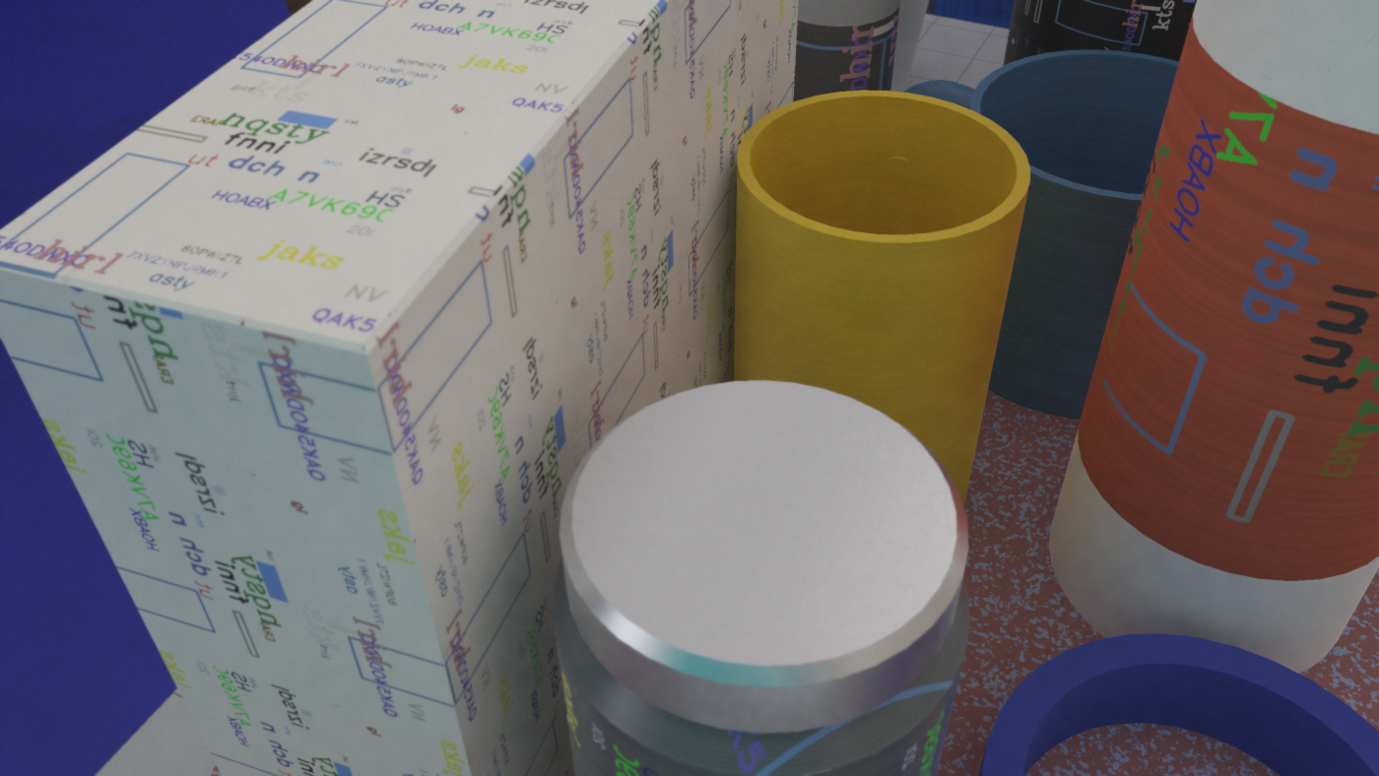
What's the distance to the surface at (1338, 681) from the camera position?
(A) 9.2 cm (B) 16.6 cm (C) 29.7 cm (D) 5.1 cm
C
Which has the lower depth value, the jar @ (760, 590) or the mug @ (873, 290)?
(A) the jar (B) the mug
A
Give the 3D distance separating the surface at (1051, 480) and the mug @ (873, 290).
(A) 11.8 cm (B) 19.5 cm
A
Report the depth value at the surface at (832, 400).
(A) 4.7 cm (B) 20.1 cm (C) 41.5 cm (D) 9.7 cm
B
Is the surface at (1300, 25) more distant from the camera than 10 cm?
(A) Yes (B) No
A
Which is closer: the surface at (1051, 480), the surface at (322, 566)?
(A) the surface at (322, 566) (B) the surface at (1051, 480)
A
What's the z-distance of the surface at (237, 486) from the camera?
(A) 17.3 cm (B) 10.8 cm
A
